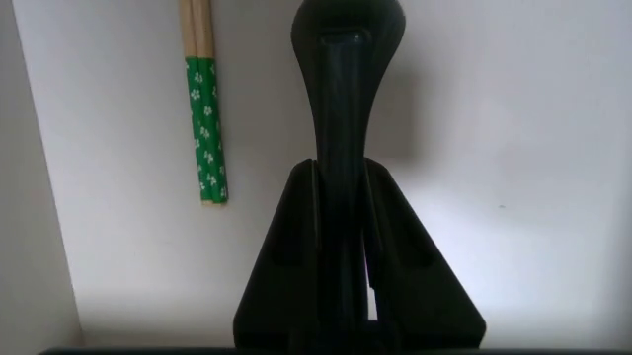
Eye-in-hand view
camera-to-surface at (215, 328) distance: 210 mm
3D distance between the surface at (138, 128) and the surface at (215, 328): 135 mm
camera depth of the surface at (107, 281): 205 mm
